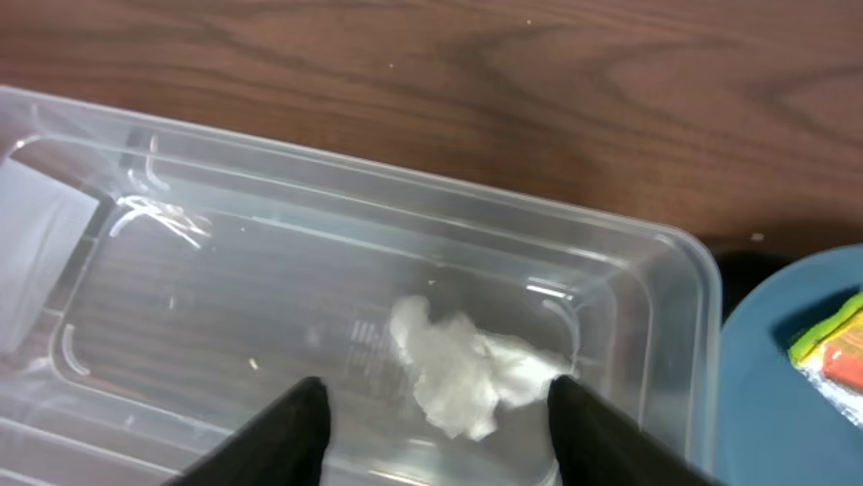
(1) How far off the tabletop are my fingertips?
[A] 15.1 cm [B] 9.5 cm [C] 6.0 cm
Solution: A
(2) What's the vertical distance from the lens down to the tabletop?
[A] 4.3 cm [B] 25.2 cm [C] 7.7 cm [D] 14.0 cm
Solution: B
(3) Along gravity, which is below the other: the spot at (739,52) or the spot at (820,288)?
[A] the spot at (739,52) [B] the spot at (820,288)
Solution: A
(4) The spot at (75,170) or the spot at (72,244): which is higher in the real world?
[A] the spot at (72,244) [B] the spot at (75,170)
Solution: B
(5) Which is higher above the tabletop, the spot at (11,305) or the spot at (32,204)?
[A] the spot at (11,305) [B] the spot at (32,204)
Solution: B
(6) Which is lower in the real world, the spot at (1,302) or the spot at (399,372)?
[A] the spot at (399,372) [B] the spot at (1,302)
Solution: A
